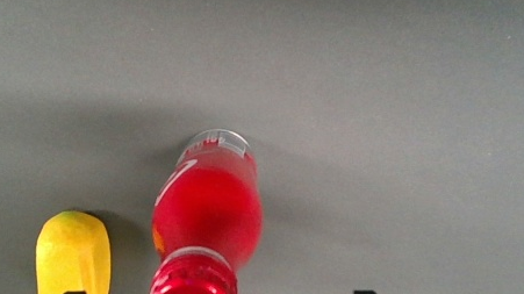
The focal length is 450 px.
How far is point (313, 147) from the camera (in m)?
0.307
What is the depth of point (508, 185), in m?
0.318
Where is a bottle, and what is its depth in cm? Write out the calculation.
Pixel: (208, 203)
Edge pixels: (153, 235), (256, 246)
Size in the image = sqrt((256 - 153)^2 + (246 - 235)^2) = 104 px
Actual size ≈ 4.3 cm
Depth = focal length * actual size / size in the image = 450 * 4.3 / 104 = 18.6 cm
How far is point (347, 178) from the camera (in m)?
0.312
